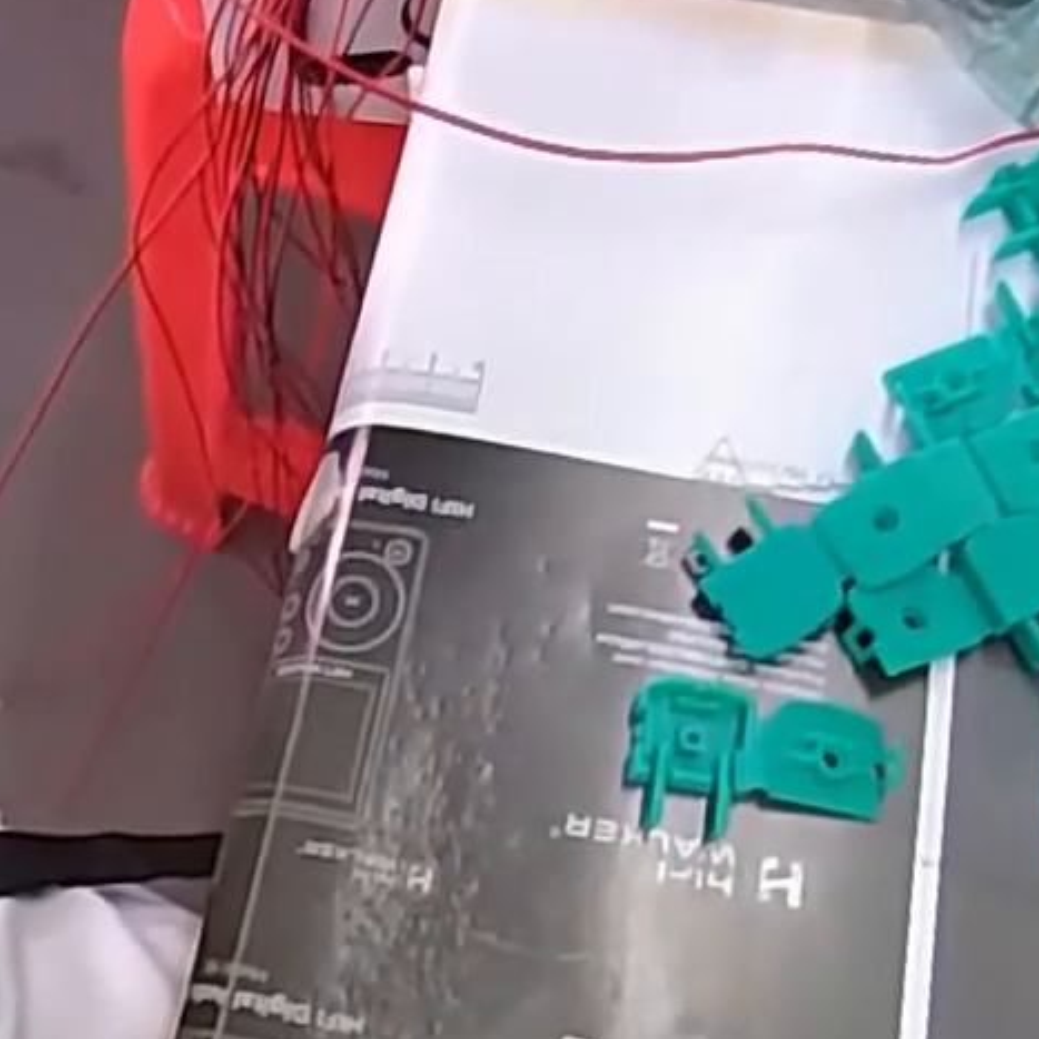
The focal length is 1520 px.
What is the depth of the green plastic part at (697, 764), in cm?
25.9
